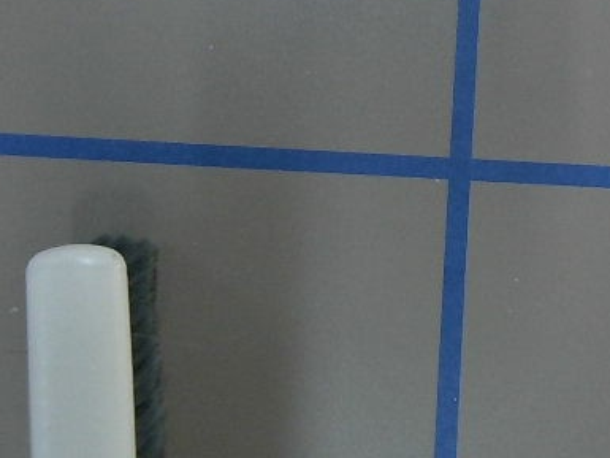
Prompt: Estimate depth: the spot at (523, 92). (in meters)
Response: 0.321 m

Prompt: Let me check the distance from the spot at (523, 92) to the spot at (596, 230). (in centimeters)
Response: 7.0 cm

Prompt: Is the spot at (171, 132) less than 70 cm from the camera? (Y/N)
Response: Y

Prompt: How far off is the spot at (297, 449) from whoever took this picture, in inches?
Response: 13.2 in

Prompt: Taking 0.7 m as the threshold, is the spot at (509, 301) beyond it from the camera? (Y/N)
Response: N

